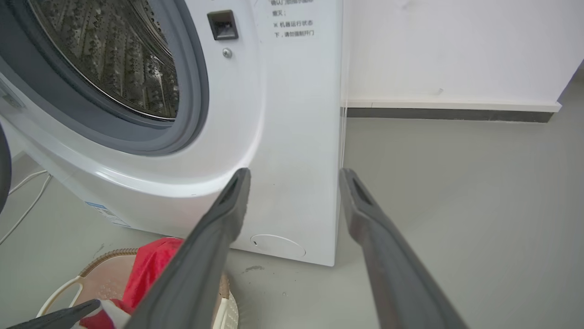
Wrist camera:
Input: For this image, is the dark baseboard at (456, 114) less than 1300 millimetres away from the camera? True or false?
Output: True
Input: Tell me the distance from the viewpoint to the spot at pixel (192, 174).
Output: 366 millimetres
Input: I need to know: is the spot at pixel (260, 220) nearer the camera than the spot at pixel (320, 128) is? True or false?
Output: False
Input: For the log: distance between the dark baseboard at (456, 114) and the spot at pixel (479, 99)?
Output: 78 millimetres
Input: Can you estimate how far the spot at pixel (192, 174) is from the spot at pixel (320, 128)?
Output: 245 millimetres
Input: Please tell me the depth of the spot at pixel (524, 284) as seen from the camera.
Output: 417 millimetres
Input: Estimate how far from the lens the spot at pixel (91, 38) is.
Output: 494 millimetres
